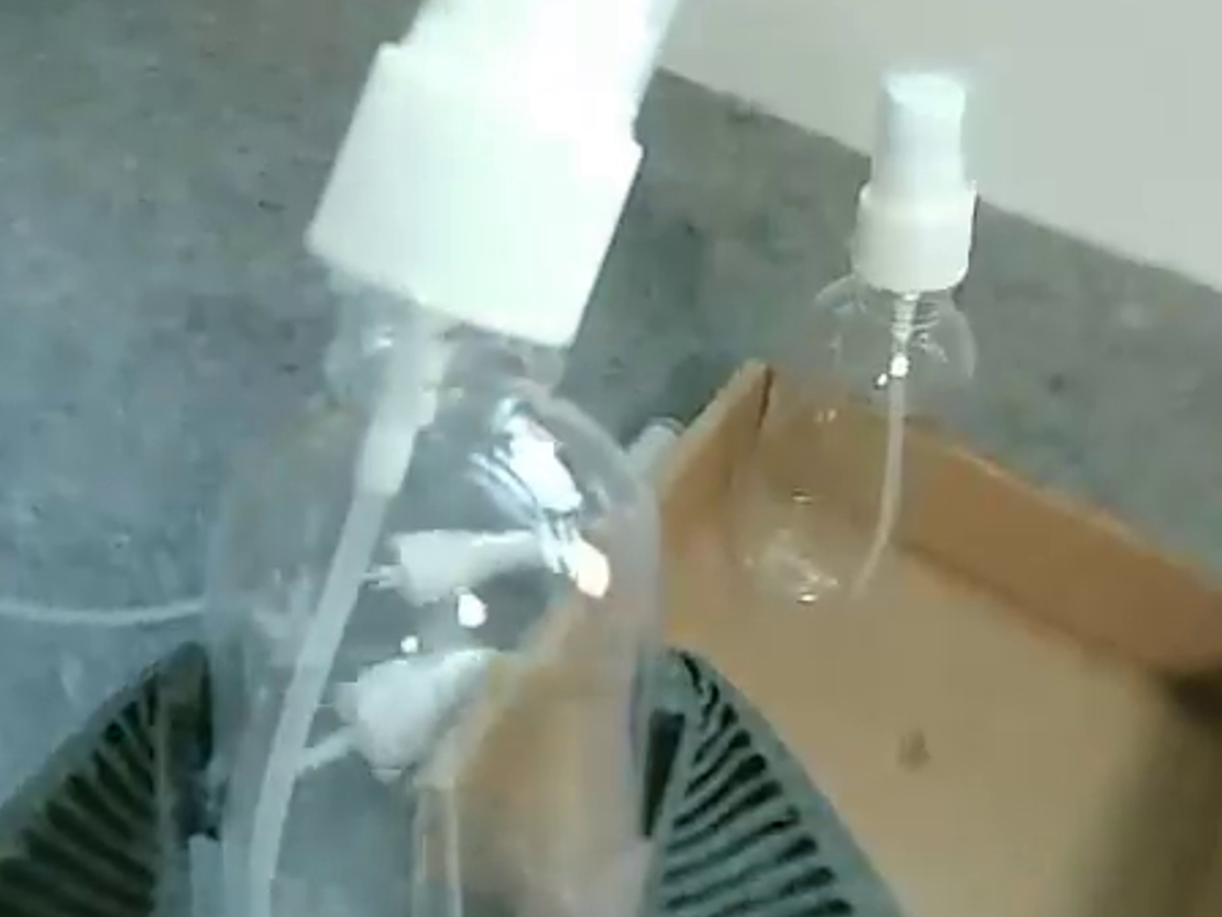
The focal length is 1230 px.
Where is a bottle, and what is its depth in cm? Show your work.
Position in the image: (885, 347)
Endpoints: (807, 313), (973, 377)
Apparent span = √((973 − 807)² + (377 − 313)²) = 178 px
True span ≈ 3.9 cm
Distance = focal length × true span ÷ apparent span = 1230 × 3.9 ÷ 178 = 26.9 cm
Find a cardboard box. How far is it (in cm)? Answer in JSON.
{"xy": [1054, 727], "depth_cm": 30.6}
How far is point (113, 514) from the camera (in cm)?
34.9
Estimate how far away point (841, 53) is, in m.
0.43
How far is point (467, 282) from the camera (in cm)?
10.8
